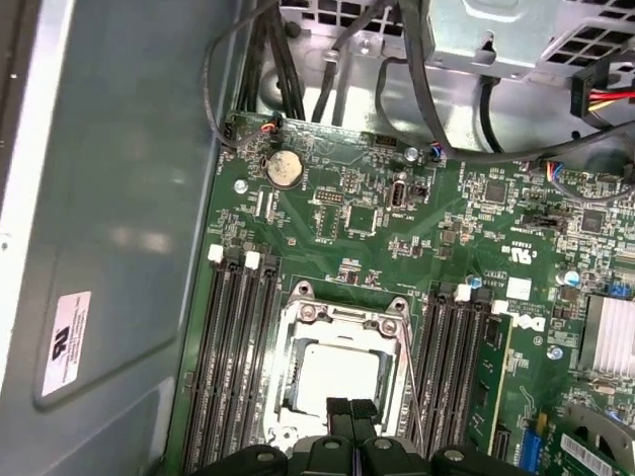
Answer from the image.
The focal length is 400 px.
Find which of the spot at <377, 126> and the spot at <66, 189> lies farther from the camera.
=> The spot at <377, 126>.
Tell me how far it is between the spot at <377, 126> and the cpu cover seen at <345, 319>. A rough figure will do.
=> About 12 cm.
Hey, which is nearer the camera, the spot at <55, 208> or the spot at <393, 70>?
=> The spot at <55, 208>.
quick check: the spot at <358, 139> or the spot at <98, 405> closer to cam?
=> The spot at <98, 405>.
What depth would a depth sensor at the camera report for the cpu cover seen at <345, 319>? A rough figure will do.
=> About 22 cm.
